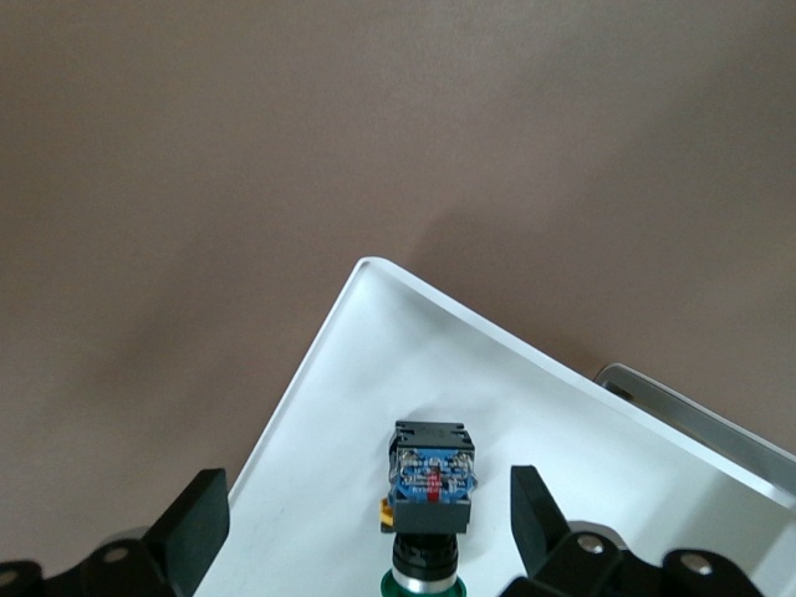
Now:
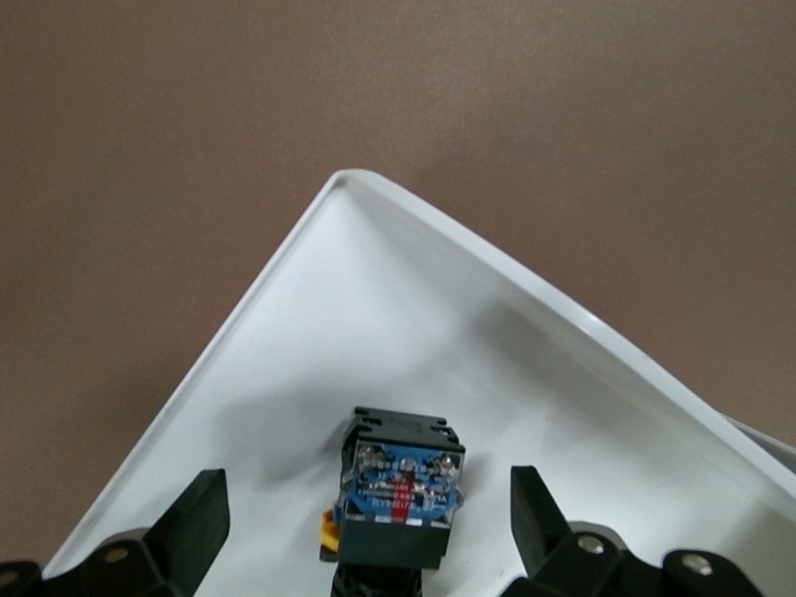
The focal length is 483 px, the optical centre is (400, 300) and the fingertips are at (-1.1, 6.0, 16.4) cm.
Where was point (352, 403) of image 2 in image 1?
[393, 417]
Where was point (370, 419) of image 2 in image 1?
[405, 430]
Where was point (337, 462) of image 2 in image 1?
[386, 462]
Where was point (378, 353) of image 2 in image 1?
[408, 382]
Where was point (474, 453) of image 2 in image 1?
[488, 445]
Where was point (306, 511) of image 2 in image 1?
[369, 499]
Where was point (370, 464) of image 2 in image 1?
[408, 464]
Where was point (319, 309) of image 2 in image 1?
[362, 357]
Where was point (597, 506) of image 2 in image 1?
[590, 478]
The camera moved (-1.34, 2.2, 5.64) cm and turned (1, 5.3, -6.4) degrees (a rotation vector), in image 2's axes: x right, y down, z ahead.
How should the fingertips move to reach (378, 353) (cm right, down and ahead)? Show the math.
Same point in image 1: (408, 382)
Lens distortion: small
Corrected for the turn = (408, 382) rotated by (-1, -5.3, 6.4) degrees = (354, 389)
Disparity in y = 389 - 353 = 36 px
Pixels from centre = 389 - 300 = 89 px
Depth = (focal length · move down - pixels from centre · move ahead) / disparity = (483 · 2.2 - 89 · 5.64) / 36 = (1062.6 - 501.96) / 36 = 560.64 / 36 = 15.6 cm
Right of the camera = (x - centre x) · depth / focal length = (378 - 400) · 15.6 / 483 = -0.7 cm
Down from the camera = (y - centre y) · depth / focal length = (353 - 300) · 15.6 / 483 = 1.7 cm
From the fingertips = (right, down, depth) - fingertips = (-0.7, 1.7, 15.6) - (-1.1, 6.0, 16.4) = (0.4, -4.3, -0.8) cm
Is that point where the fingertips would close? no
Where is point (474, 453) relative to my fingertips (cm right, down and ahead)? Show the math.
Same point in image 1: (488, 445)
Lens distortion: small
Corrected for the turn = (488, 445) rotated by (-1, -5.3, 6.4) degrees = (426, 459)
Disparity in x = 426 - 474 = -48 px
Pixels from centre = 426 - 400 = 26 px
Depth = (focal length · move right - pixels from centre · move ahead) / disparity = (483 · (-1.34) - 26 · 5.64) / (-48) = (-647.22 - 146.64) / (-48) = -793.86 / (-48) = 16.5 cm
Right of the camera = (x - centre x) · depth / focal length = (474 - 400) · 16.5 / 483 = 2.5 cm
Down from the camera = (y - centre y) · depth / focal length = (453 - 300) · 16.5 / 483 = 5.2 cm
From the fingertips = (right, down, depth) - fingertips = (2.5, 5.2, 16.5) - (-1.1, 6.0, 16.4) = (3.6, -0.8, 0.1) cm
Is that point where the fingertips would close? maybe
